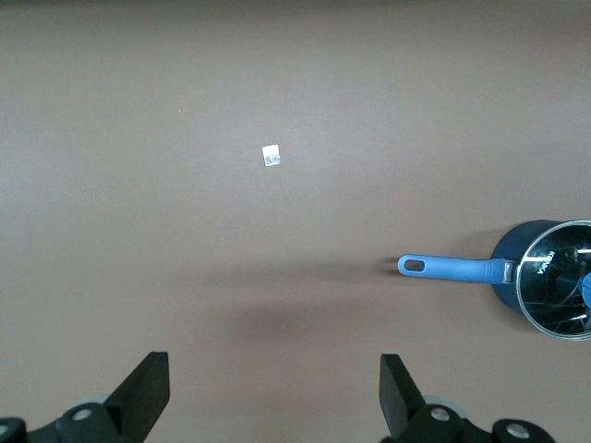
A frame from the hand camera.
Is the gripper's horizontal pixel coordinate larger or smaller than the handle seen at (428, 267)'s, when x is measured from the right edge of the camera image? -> larger
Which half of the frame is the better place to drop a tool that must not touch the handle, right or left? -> left
